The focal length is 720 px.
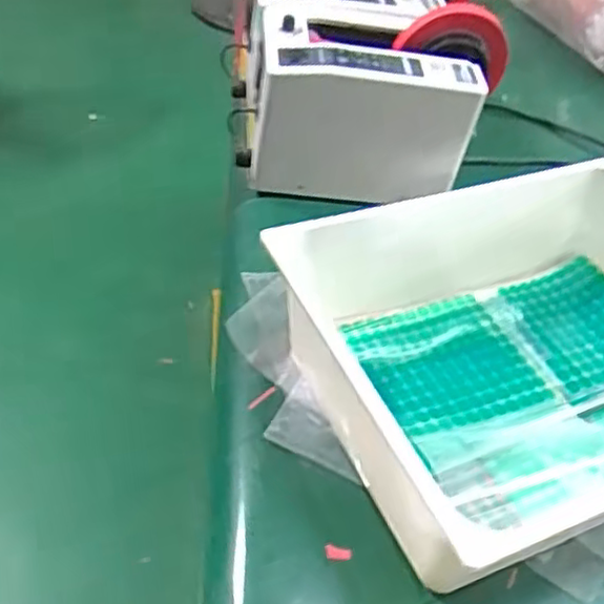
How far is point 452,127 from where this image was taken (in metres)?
0.703

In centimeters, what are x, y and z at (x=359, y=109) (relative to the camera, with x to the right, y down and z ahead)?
(5.5, -18.3, 69.0)

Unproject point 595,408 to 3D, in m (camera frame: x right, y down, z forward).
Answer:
(0.242, 0.088, 0.593)

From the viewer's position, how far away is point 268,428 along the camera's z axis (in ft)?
1.787

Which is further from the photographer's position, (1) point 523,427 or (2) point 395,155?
(2) point 395,155

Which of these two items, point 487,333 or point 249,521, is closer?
point 249,521

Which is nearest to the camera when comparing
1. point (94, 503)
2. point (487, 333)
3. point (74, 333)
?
point (487, 333)

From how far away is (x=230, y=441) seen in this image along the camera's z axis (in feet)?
1.790

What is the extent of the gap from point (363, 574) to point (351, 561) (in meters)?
0.012

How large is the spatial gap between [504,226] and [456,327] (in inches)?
4.02

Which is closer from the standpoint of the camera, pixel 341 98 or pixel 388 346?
pixel 388 346

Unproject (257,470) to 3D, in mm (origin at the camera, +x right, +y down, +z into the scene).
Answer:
(-33, 126, 532)

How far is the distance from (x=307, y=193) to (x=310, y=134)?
63 millimetres

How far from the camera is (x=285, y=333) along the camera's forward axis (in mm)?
613

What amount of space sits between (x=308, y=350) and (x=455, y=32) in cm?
35.8

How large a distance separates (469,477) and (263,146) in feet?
1.238

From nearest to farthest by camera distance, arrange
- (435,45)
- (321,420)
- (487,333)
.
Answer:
(321,420) < (487,333) < (435,45)

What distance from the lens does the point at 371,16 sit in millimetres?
774

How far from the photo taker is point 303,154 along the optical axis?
726mm

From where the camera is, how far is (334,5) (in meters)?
0.753

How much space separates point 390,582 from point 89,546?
90.9cm

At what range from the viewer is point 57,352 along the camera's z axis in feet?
5.119

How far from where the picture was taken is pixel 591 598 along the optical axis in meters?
0.482
